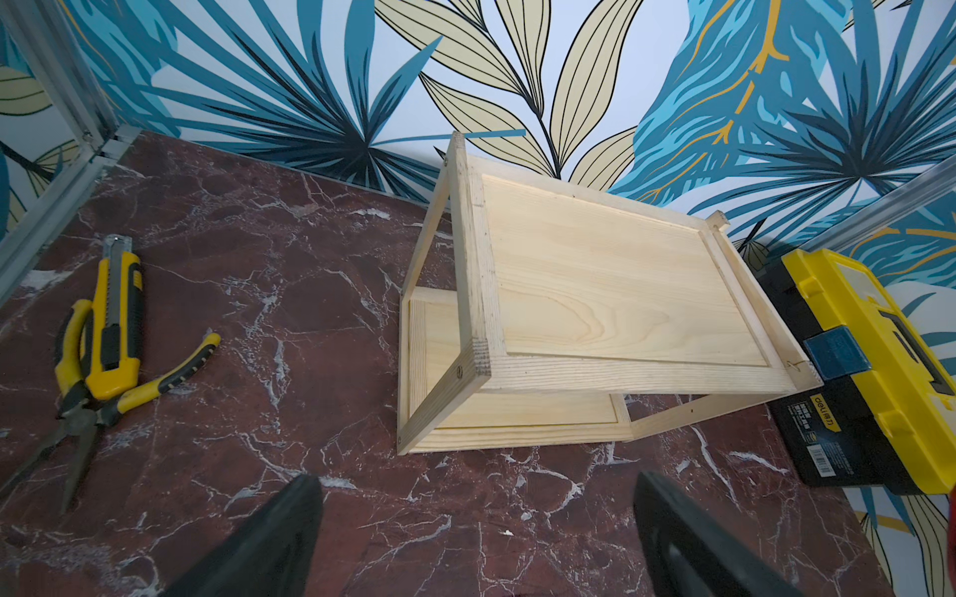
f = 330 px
The lateral offset of the yellow-handled pliers seen at (x=84, y=419) from the gripper fingertips is 31.2 centimetres to the left.
Only counting the approach direction, the yellow utility knife seen at (x=114, y=334) is forward of the fingertip plane by 18.5 centimetres.
Horizontally, the yellow utility knife seen at (x=114, y=334) is offset from the gripper to the left.
The gripper's remaining advance to be level with the yellow-handled pliers seen at (x=84, y=419) is 13.3 centimetres.
